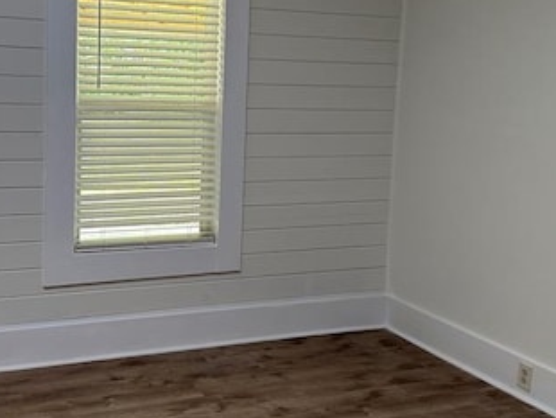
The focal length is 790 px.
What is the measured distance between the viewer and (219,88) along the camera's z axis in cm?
407

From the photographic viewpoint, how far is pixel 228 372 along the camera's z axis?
12.8 feet

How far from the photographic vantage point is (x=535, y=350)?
3.74 metres

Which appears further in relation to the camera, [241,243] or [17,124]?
[241,243]

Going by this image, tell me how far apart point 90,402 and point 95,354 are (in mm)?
507

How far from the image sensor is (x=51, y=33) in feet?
11.8

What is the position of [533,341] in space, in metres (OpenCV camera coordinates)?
(1.17, 0.61, 3.75)

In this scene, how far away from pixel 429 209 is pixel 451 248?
0.27 m

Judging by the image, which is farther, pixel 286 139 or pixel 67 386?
pixel 286 139

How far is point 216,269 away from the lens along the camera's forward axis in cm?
421

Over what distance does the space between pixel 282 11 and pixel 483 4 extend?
102cm

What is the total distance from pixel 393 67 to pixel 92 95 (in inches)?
69.9

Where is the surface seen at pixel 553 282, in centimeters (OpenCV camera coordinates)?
(123, 32, 362)

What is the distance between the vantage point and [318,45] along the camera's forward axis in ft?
14.1

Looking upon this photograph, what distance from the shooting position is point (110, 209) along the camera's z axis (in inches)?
154

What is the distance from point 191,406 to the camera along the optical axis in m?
3.49

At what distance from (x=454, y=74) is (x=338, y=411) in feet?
6.04

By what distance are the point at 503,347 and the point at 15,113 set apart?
258 centimetres

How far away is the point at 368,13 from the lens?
442 centimetres

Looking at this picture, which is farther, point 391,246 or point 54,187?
point 391,246

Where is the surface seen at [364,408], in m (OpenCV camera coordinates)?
(0.38, 0.88, 3.60)
